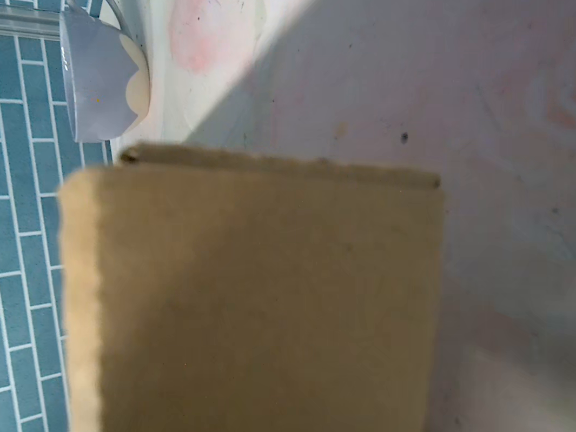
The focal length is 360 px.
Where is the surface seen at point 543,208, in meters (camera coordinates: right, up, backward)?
(0.066, 0.001, -0.105)

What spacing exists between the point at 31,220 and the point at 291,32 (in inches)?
25.42

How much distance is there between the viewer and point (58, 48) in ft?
2.161

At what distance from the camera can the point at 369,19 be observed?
5.79 inches

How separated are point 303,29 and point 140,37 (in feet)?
1.006

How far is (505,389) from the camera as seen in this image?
0.377 ft

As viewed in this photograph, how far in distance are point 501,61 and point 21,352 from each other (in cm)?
77.5

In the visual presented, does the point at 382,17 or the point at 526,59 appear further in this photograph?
the point at 382,17

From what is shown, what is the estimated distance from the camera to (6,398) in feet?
1.880

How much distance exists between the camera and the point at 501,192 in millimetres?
113

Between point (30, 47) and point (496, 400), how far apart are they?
0.814m

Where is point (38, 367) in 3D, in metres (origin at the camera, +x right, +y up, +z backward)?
(-0.467, -0.264, -0.607)

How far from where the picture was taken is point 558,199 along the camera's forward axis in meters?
0.103

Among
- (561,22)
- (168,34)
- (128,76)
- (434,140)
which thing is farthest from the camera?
(128,76)

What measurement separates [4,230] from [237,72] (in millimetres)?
603

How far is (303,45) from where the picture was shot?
179mm

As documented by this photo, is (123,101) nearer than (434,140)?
No

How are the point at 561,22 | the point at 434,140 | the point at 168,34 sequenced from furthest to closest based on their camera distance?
the point at 168,34
the point at 434,140
the point at 561,22

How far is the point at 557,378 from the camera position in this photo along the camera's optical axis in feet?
0.342

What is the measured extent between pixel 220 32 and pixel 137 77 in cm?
17.9

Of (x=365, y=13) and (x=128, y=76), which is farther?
(x=128, y=76)

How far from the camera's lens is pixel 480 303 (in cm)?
12.0

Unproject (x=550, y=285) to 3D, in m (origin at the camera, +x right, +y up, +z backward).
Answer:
(0.068, -0.018, -0.105)
